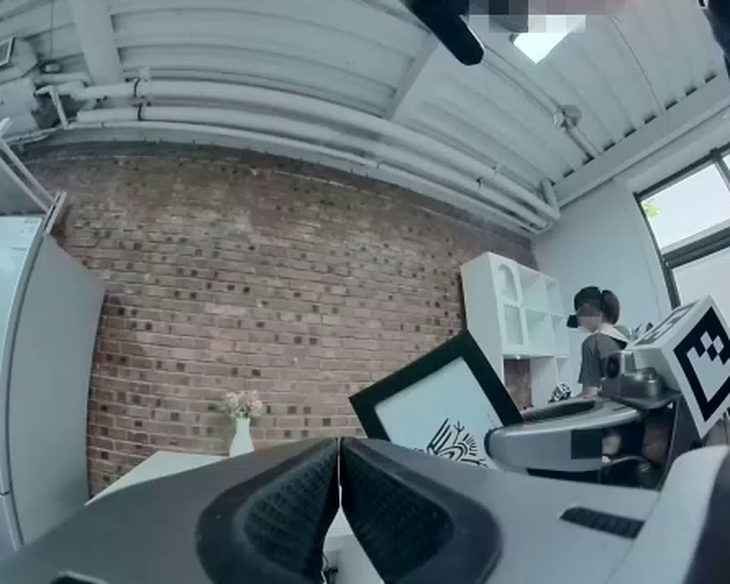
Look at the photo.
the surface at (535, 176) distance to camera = 2.4 m
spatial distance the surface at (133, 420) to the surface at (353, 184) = 2.0 m
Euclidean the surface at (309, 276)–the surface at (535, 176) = 2.7 m
